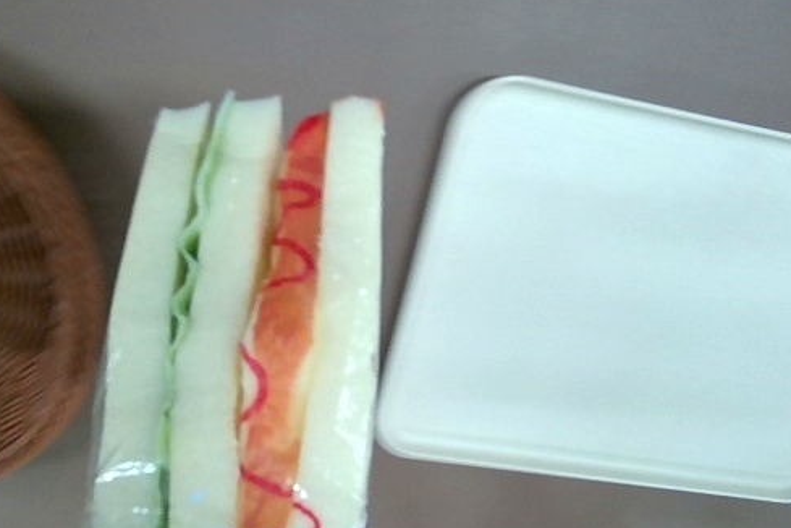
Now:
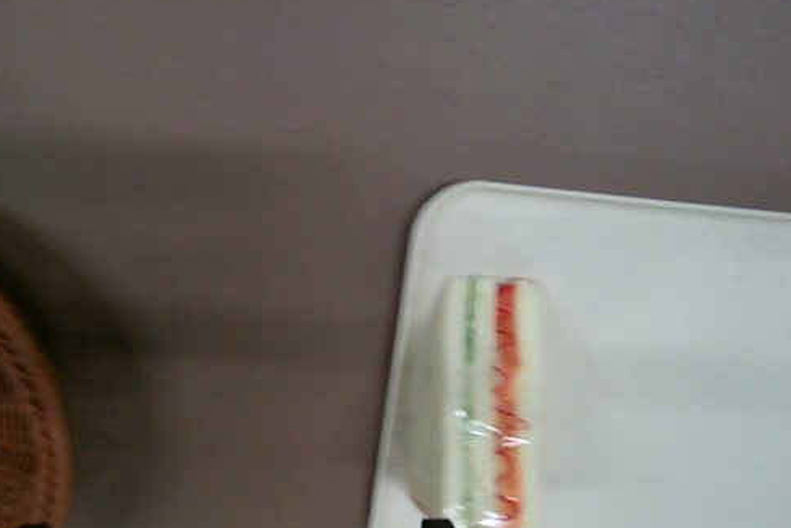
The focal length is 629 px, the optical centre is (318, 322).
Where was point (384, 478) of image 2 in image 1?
[398, 365]
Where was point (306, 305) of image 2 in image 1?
hidden
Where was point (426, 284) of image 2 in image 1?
[459, 174]
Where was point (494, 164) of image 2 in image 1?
[535, 60]
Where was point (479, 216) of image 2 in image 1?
[516, 110]
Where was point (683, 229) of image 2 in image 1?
[689, 138]
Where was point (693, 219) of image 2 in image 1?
[698, 129]
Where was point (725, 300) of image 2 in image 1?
[712, 207]
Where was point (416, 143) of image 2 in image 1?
[467, 32]
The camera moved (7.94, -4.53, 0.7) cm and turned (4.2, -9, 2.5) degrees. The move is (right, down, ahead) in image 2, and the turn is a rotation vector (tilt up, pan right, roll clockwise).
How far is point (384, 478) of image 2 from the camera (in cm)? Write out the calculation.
In image 1: (398, 365)
Lens distortion: small
With the camera's turn undone = (398, 365) rotated by (-4.2, 9, -2.5) degrees = (505, 408)
Parallax in x = 505 - 384 = 121 px
Pixels from centre = 505 - 318 = 187 px
Depth = (focal length · move right - pixels from centre · move ahead) / parallax = (629 · 7.94 - 187 · 0.7) / 121 = (4994.26 - 130.9) / 121 = 4863.36 / 121 = 40.2 cm
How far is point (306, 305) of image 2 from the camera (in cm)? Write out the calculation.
In image 1: hidden, so can't triangulate
Estimated depth ≈ 37.7 cm
